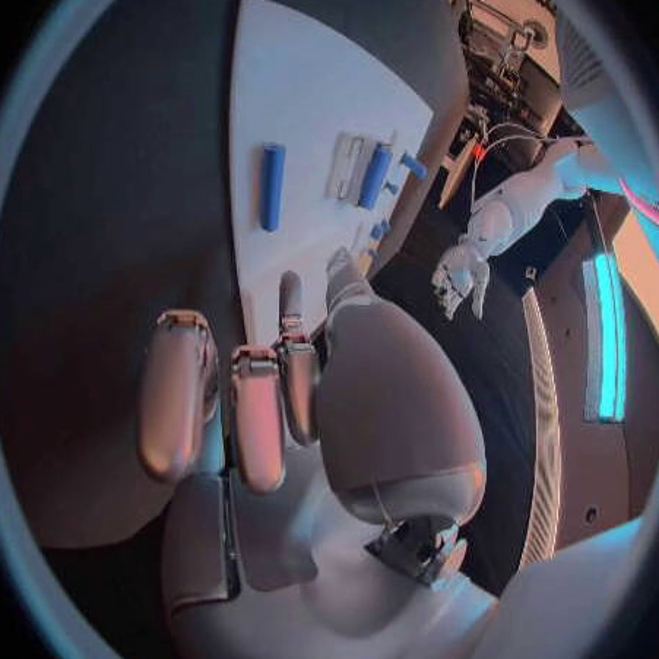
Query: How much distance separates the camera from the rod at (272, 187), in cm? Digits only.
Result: 11.3
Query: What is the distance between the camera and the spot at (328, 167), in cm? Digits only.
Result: 16.3
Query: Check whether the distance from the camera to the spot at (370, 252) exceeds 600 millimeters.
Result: Nope.
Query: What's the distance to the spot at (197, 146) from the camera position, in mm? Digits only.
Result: 72
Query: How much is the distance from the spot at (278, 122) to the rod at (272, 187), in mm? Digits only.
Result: 37
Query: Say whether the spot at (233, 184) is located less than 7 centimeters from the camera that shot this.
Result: Nope.
